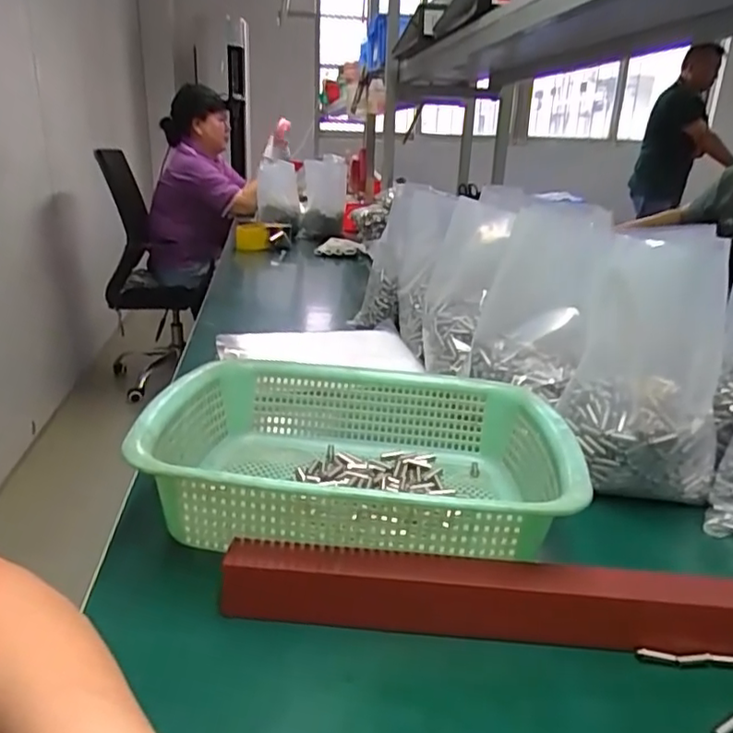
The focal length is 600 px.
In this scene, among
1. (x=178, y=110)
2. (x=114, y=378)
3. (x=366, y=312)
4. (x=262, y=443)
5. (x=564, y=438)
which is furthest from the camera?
(x=114, y=378)

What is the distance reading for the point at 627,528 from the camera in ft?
1.661

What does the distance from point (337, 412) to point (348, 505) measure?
19.9 cm

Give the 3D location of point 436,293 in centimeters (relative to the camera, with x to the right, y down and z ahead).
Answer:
(9.5, -10.0, 82.8)

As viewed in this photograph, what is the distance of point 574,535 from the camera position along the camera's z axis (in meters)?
0.513

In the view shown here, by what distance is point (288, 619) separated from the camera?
358mm

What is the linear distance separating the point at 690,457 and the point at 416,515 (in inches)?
10.25

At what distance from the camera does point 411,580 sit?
347 millimetres

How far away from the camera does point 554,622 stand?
1.152 ft

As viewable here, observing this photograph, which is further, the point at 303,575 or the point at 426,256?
the point at 426,256

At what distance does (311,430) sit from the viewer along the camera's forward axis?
21.95 inches

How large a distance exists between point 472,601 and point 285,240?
132.3cm

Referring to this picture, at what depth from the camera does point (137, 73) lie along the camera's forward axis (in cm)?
239.4

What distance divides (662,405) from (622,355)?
0.263 feet

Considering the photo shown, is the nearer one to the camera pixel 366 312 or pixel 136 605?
pixel 136 605

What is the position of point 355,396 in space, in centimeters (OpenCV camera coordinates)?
(-1.0, 2.7, 55.2)

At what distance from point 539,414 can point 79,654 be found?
356 mm

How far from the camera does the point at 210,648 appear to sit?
1.190ft

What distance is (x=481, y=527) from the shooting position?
1.184 ft

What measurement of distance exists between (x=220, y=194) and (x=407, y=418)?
1836mm

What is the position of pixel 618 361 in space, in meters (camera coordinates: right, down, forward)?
(0.243, -0.005, 0.584)

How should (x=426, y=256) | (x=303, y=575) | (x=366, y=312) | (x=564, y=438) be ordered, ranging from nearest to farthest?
(x=303, y=575), (x=564, y=438), (x=426, y=256), (x=366, y=312)

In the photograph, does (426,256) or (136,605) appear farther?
(426,256)
